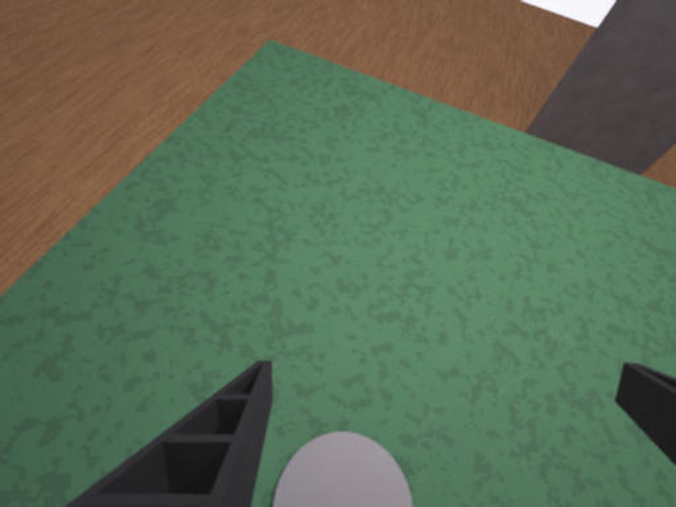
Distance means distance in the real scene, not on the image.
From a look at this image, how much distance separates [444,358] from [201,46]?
242.1cm

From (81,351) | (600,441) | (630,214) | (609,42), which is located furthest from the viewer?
(609,42)

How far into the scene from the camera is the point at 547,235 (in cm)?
44.9

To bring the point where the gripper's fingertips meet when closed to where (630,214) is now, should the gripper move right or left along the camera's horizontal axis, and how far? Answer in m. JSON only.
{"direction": "right", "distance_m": 0.353}

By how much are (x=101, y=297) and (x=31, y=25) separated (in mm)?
2535

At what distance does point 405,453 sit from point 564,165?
0.457 m

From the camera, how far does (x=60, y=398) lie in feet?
0.862

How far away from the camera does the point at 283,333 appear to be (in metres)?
0.319

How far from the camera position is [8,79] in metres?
1.757

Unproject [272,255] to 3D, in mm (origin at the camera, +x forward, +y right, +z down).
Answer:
(362, -61, 2)

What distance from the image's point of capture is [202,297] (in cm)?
32.4

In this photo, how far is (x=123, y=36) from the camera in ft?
6.959

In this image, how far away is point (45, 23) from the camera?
205.7 cm

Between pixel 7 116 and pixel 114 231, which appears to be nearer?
pixel 114 231

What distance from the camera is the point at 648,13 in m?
1.395

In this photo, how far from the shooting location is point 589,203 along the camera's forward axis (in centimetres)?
50.0

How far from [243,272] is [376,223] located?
14.9 cm

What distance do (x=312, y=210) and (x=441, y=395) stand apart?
21.4cm

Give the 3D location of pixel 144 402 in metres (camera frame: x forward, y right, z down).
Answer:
(0.271, -0.135, 0.104)

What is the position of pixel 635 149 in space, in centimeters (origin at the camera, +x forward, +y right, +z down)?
(175.5, 135.0, -47.0)

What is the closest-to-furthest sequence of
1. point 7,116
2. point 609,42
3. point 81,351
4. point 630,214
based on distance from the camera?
point 81,351
point 630,214
point 609,42
point 7,116

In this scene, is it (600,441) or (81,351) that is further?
(600,441)

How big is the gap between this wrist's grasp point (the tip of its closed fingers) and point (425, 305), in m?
0.270

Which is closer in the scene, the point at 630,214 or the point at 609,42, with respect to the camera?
the point at 630,214

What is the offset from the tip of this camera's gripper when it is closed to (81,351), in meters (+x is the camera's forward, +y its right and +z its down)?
(0.184, -0.215, 0.039)

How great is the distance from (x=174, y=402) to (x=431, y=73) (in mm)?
2695

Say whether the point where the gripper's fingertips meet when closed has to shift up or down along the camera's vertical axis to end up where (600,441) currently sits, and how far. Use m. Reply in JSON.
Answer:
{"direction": "down", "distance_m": 0.122}
